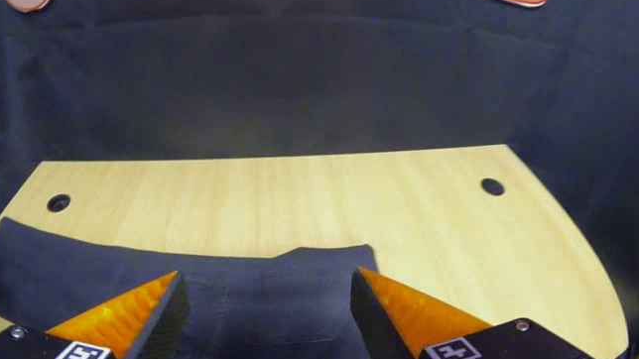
Prompt: What's the depth to the folded waist seen at [272, 314]? A rough figure will do. Don't use digits.
Response: Three hundred forty-seven millimetres.

Prompt: quick q: pixel [194, 272] farther from cam than pixel [160, 82]? Return a boolean.
Response: False

Prompt: the depth at pixel [157, 74]? A rough figure will do. Don't use digits.
Response: Four hundred eighty-three millimetres.

Prompt: the depth at pixel [119, 288]? A rough figure will do. Don't use digits.
Response: Three hundred forty-seven millimetres.

